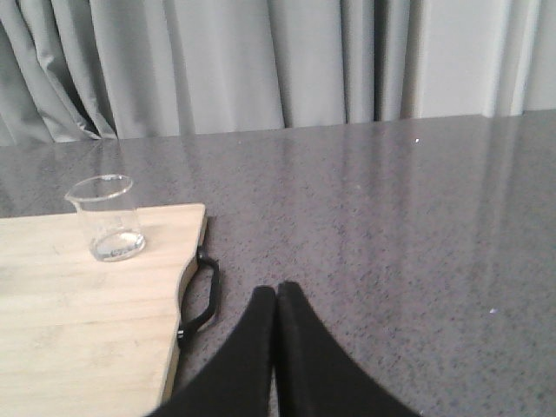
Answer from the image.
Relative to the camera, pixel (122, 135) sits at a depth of 0.75 metres.
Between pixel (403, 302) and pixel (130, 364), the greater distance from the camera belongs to pixel (403, 302).
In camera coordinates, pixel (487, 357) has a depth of 0.26 metres.
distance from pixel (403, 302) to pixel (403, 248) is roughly 0.08 metres
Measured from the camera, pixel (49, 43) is 0.66 metres away.
